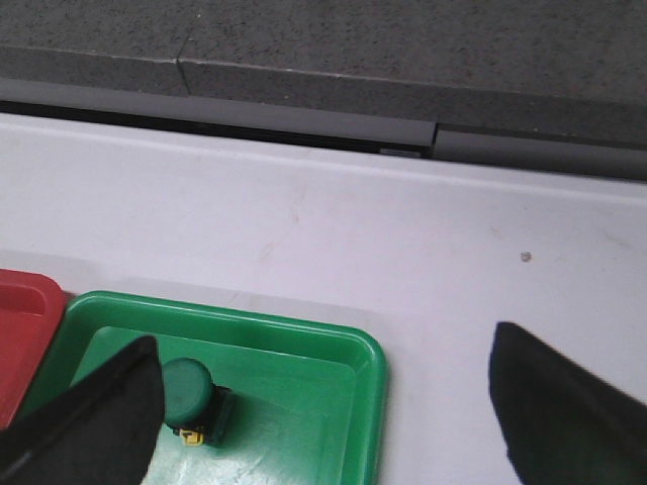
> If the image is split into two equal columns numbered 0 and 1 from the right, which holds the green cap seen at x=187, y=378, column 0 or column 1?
Column 1
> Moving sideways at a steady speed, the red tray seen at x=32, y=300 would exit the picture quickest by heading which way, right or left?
Left
